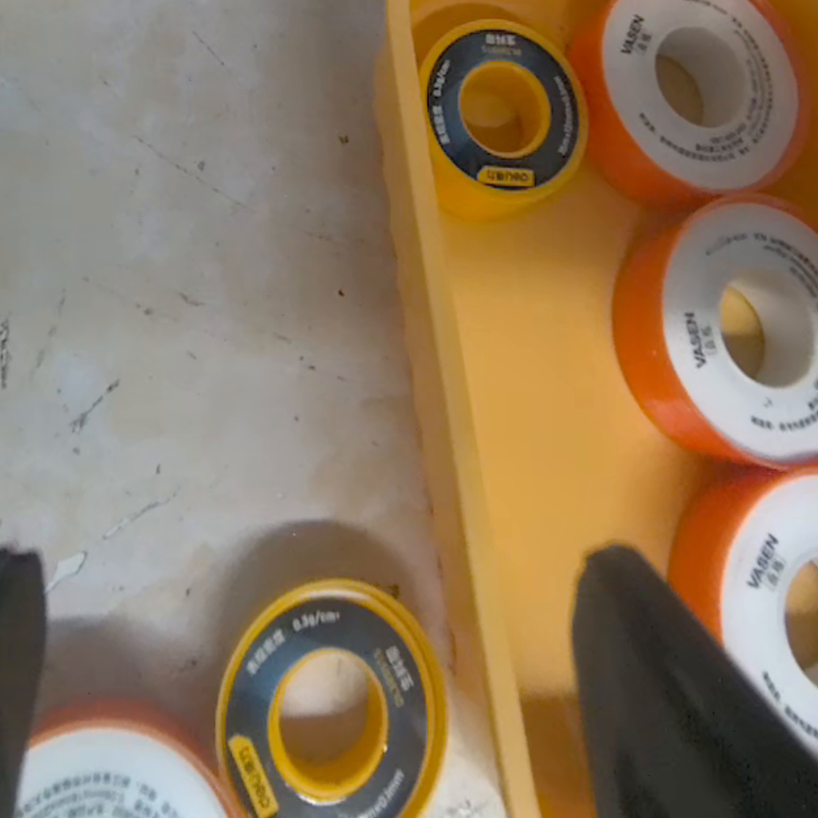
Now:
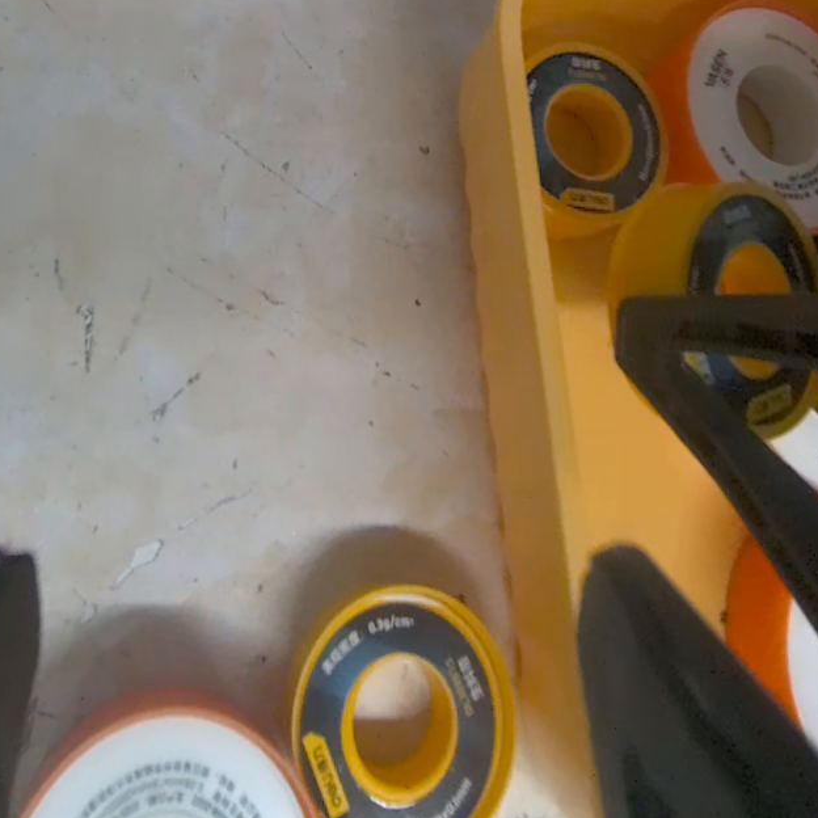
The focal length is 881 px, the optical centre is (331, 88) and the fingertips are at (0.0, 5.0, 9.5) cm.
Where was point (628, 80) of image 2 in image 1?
[544, 53]
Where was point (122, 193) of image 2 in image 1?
[34, 205]
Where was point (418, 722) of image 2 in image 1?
[352, 717]
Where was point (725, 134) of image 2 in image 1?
[644, 101]
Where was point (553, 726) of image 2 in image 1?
[478, 712]
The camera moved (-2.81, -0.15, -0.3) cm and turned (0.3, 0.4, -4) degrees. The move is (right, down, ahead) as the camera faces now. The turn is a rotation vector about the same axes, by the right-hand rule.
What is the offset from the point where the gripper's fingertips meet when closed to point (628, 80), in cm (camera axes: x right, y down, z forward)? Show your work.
In image 1: (544, 53)
Lens distortion: small
Without the rotation = (544, 53) rotated by (-0.3, -0.4, 4) degrees = (539, 72)
Shift in x = 539 - 628 = -89 px
Pixels from centre = 539 - 331 = 208 px
Depth = (focal length * move right - pixels from centre * move ahead) / shift = (881 * (-2.81) - 208 * (-0.3)) / (-89) = (-2475.61 - (-62.4)) / (-89) = -2413.21 / (-89) = 27.1 cm
Right of the camera = (x - centre x) * depth / focal length = (628 - 331) * 27.1 / 881 = 9.1 cm
Down from the camera = (y - centre y) * depth / focal length = (80 - 88) * 27.1 / 881 = -0.2 cm
Offset = (right, down, depth) - fingertips = (9.1, -0.2, 27.1) - (0.0, 5.0, 9.5) = (9.1, -5.2, 17.6) cm
Is that point where the fingertips would close? no
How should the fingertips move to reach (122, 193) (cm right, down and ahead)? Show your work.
In image 1: (34, 205)
Lens distortion: small
Without the rotation = (34, 205) rotated by (-0.3, -0.4, 4) degrees = (19, 189)
Shift in x = 19 - 122 = -103 px
Pixels from centre = 19 - 331 = -312 px
Depth = (focal length * move right - pixels from centre * move ahead) / shift = (881 * (-2.81) - (-312) * (-0.3)) / (-103) = (-2475.61 - 93.6) / (-103) = -2569.21 / (-103) = 24.9 cm
Right of the camera: about -5.9 cm
Down from the camera: about 2.8 cm
Offset = (right, down, depth) - fingertips = (-5.9, 2.8, 24.9) - (0.0, 5.0, 9.5) = (-5.9, -2.2, 15.4) cm
Is that point where the fingertips would close? no
